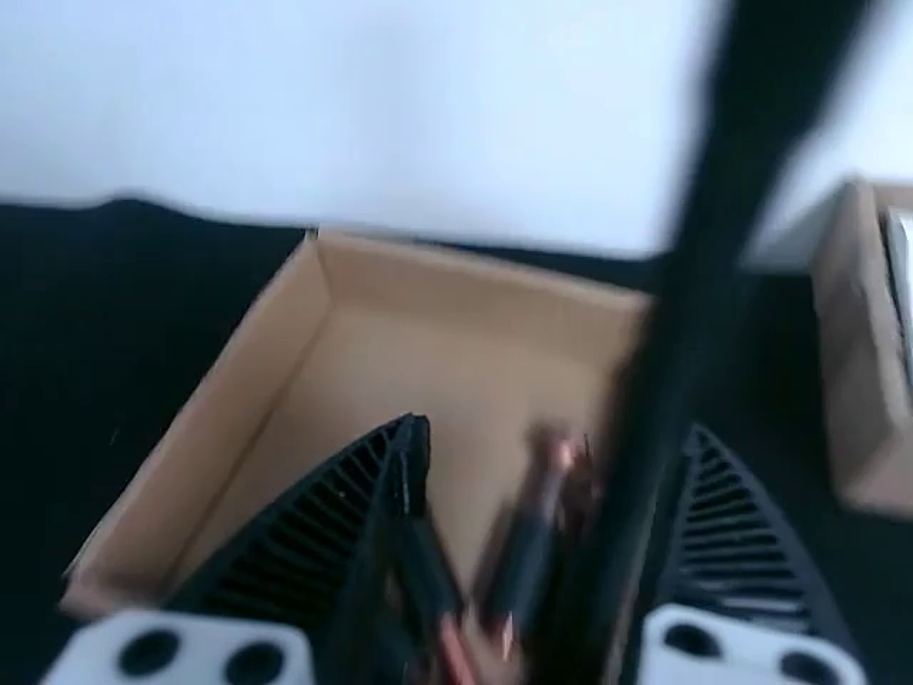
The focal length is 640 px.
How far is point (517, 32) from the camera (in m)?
0.233
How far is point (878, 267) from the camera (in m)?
0.220
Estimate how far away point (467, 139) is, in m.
0.273
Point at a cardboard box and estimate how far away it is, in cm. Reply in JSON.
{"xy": [863, 374], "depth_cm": 21.0}
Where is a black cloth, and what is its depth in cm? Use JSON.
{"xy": [124, 293], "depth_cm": 31.3}
